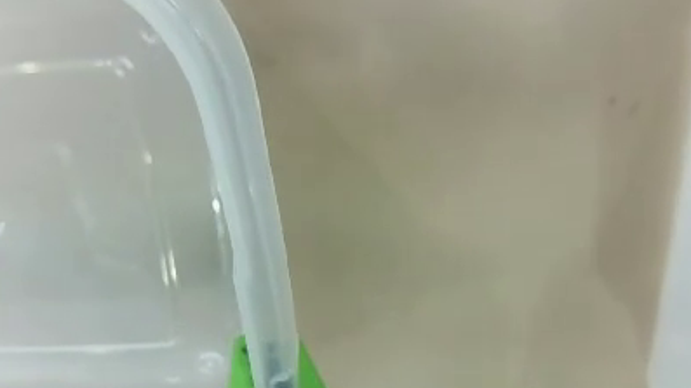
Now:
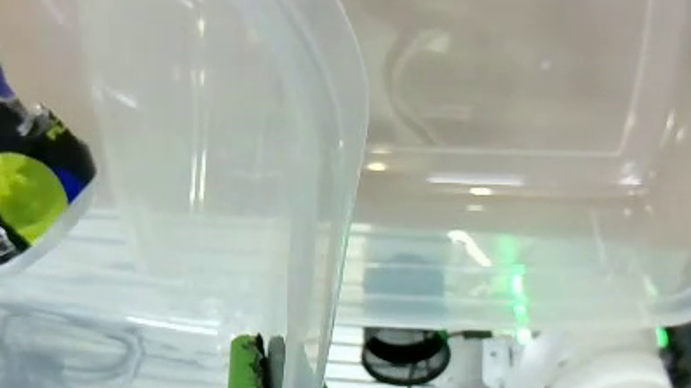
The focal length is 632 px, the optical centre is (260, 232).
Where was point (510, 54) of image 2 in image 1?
out of view
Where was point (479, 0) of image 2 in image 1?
out of view
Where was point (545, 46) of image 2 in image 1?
out of view
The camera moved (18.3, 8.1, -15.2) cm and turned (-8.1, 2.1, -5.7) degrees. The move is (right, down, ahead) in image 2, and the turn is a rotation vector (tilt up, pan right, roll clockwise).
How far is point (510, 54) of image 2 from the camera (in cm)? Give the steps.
Same point in image 1: out of view, so can't triangulate
Depth by eye ≈ 31.9 cm
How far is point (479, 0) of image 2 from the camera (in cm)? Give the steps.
Same point in image 1: out of view, so can't triangulate
Depth by eye ≈ 30.4 cm
